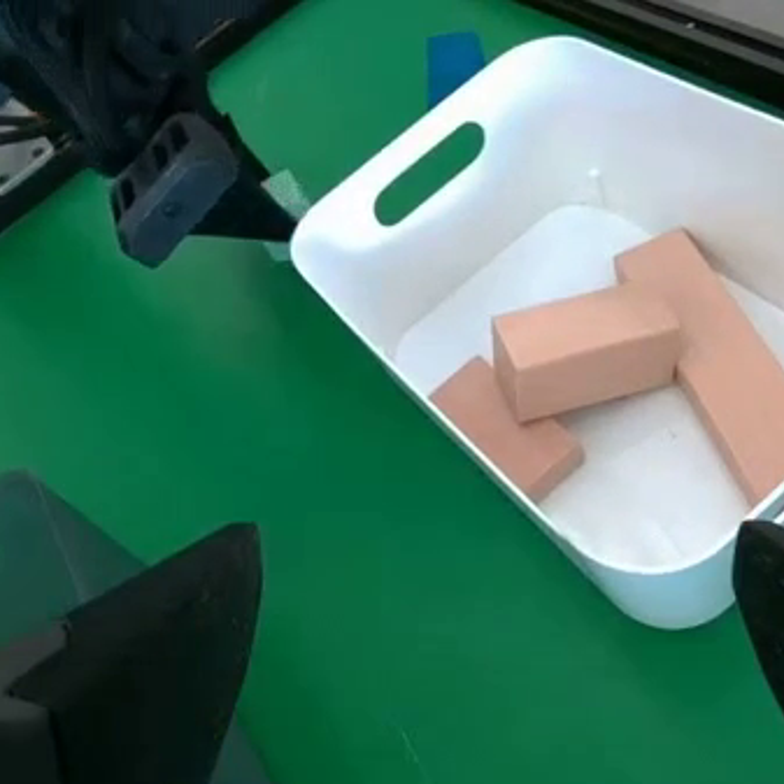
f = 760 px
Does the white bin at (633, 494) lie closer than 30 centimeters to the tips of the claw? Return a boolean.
True
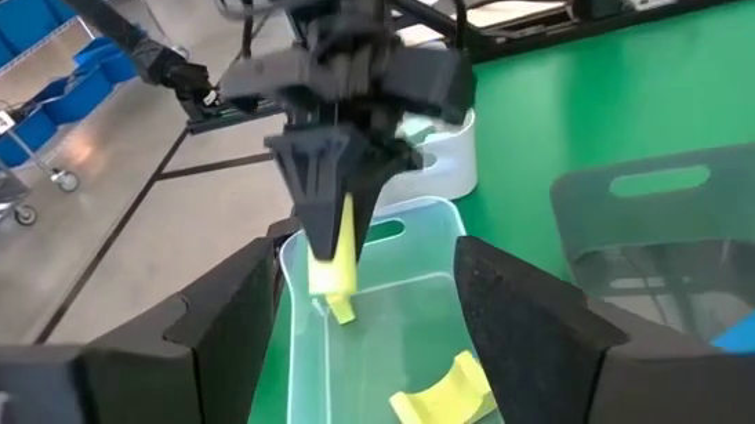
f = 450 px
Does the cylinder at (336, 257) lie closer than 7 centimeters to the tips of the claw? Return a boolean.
False
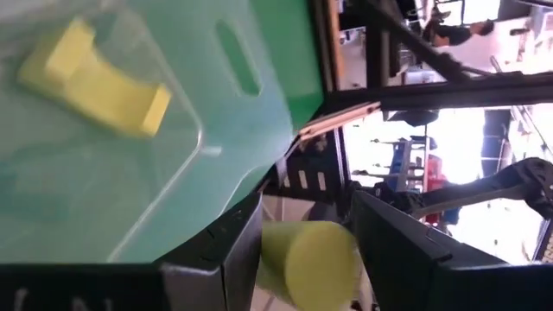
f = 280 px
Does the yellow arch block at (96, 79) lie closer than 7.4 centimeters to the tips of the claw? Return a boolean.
False
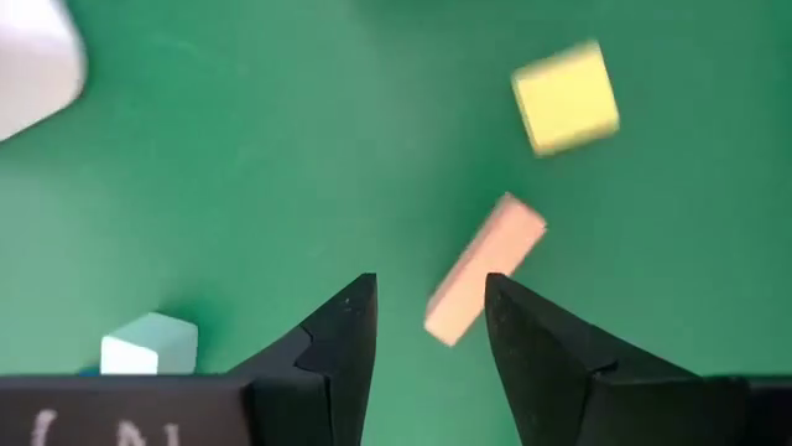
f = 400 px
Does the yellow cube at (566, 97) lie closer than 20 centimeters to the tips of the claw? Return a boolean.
True
